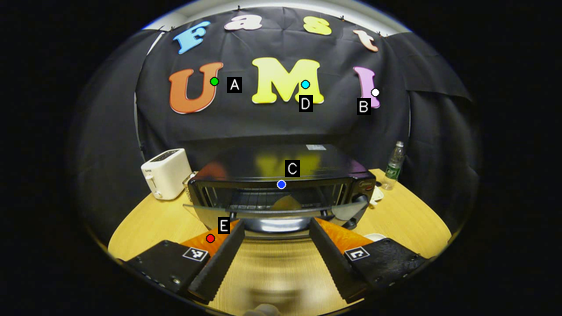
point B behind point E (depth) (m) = 0.45
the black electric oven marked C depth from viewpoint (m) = 0.19
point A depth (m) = 0.46
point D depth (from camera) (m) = 0.51
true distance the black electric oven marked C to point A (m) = 0.58
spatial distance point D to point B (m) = 0.41
